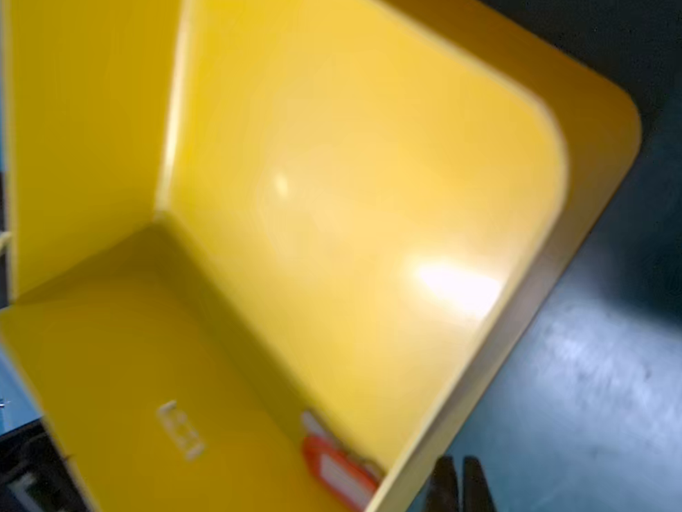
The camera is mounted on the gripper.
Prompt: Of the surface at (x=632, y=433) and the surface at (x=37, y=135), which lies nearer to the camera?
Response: The surface at (x=632, y=433), it seems.

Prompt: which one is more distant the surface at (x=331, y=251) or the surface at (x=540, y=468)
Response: That would be the surface at (x=331, y=251).

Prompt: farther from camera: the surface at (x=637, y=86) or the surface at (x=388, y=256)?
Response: The surface at (x=388, y=256) is deeper.

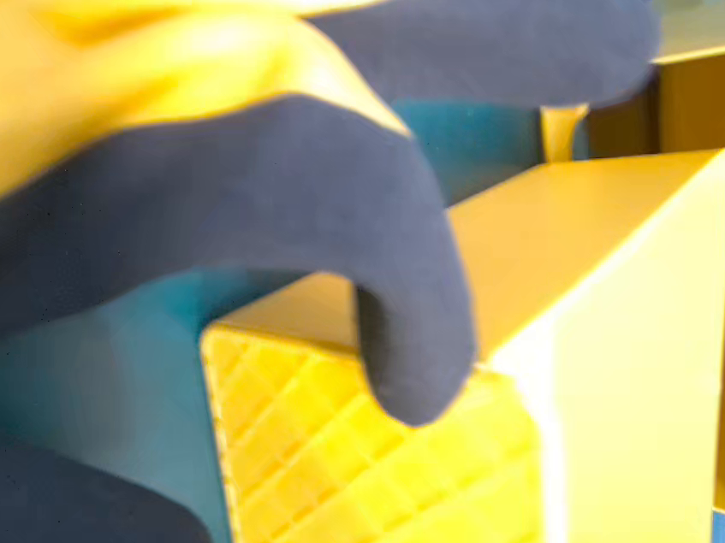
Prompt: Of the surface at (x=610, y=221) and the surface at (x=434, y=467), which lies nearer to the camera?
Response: The surface at (x=434, y=467), it seems.

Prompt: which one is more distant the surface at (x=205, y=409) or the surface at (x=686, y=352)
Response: That would be the surface at (x=686, y=352).

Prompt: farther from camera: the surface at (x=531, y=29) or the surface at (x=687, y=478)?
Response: The surface at (x=687, y=478) is deeper.

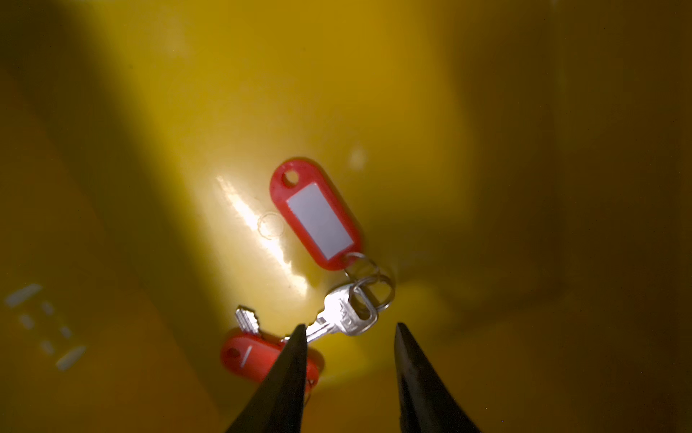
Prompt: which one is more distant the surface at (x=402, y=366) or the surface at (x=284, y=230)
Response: That would be the surface at (x=284, y=230).

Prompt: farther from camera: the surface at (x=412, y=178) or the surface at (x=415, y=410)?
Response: The surface at (x=412, y=178) is deeper.

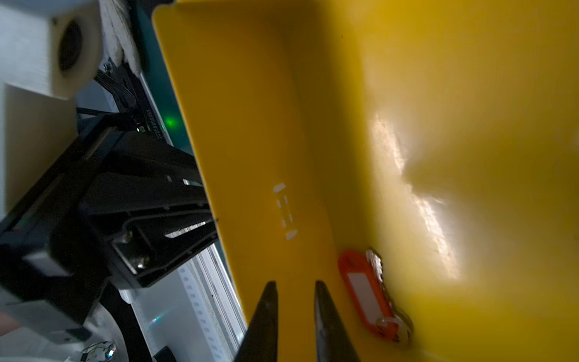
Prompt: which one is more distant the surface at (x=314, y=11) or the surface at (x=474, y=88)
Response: That would be the surface at (x=314, y=11).

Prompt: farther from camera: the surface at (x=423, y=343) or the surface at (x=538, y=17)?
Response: The surface at (x=423, y=343) is deeper.

